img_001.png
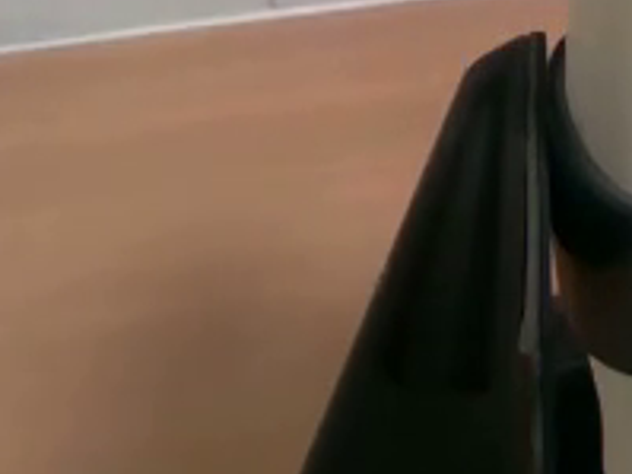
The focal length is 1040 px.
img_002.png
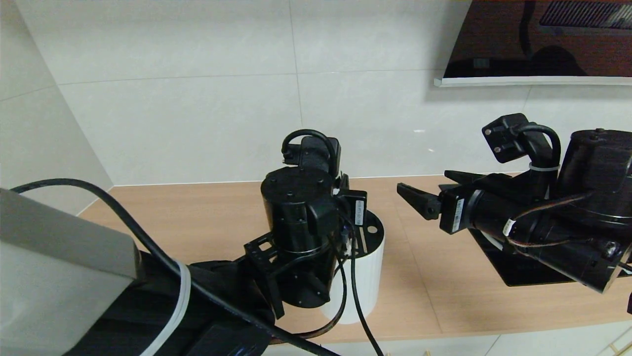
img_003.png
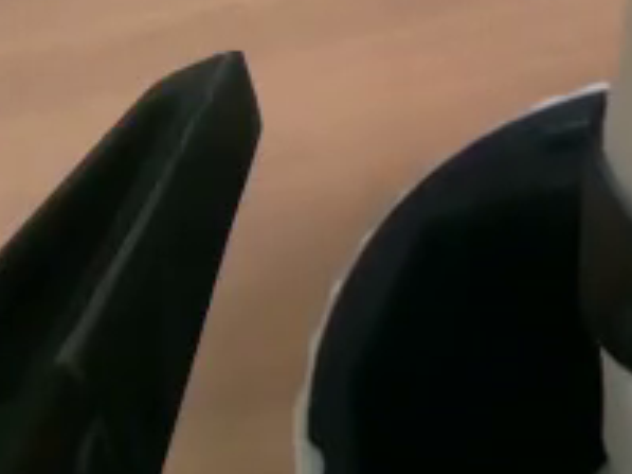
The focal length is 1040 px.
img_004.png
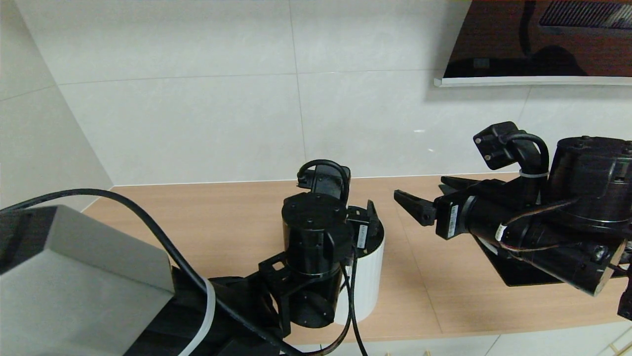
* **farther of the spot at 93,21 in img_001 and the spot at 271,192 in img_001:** the spot at 93,21 in img_001
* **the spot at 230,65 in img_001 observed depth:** 668mm
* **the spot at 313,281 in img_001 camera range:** 536mm
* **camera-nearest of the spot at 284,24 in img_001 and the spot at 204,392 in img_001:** the spot at 204,392 in img_001
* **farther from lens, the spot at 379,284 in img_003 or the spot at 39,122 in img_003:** the spot at 39,122 in img_003
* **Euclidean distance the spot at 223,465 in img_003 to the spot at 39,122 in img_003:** 234mm
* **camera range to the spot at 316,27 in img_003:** 578mm
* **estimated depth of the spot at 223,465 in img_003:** 419mm
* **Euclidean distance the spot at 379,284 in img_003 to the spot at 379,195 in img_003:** 284mm
